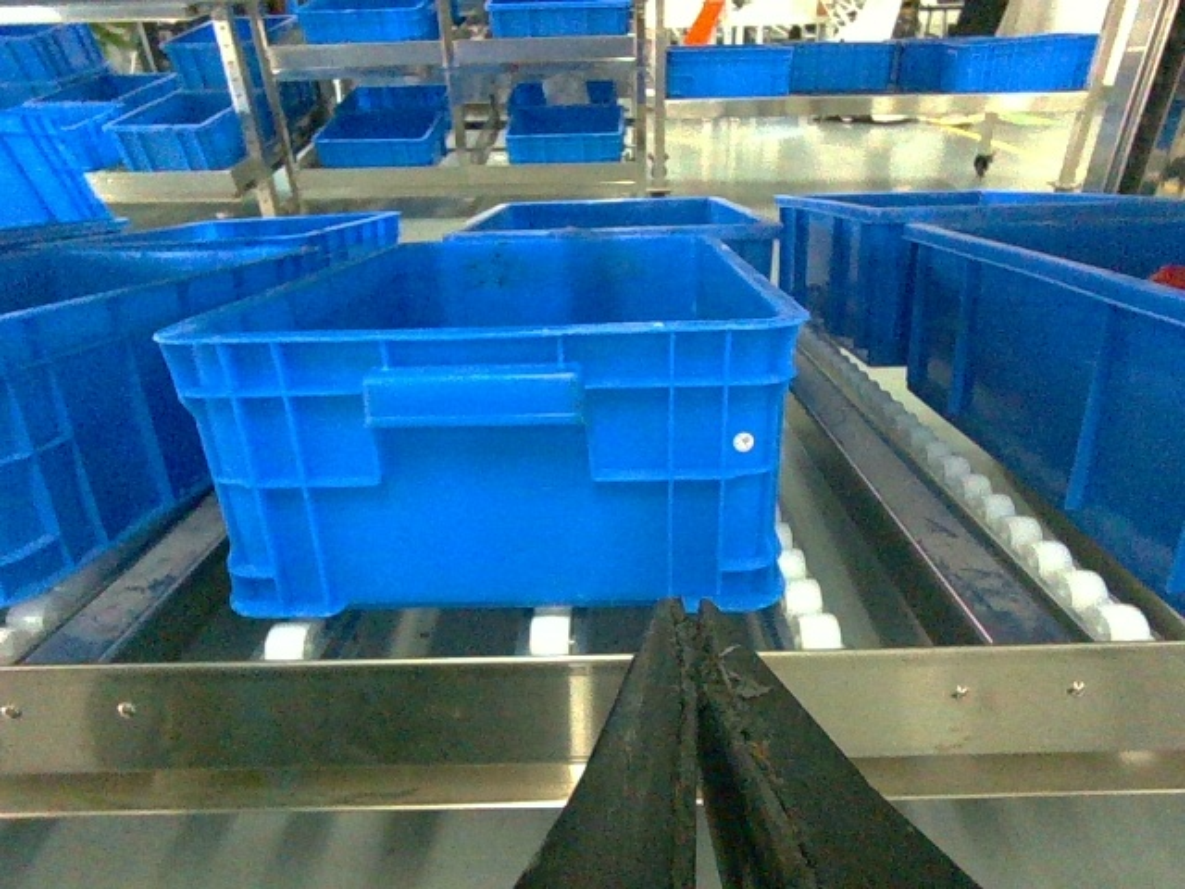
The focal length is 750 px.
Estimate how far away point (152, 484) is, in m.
0.536
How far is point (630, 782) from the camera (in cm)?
6.7
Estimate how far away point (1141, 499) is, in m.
0.435
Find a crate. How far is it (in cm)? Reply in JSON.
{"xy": [558, 406], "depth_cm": 34.9}
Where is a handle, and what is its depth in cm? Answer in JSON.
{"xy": [467, 393], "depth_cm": 34.8}
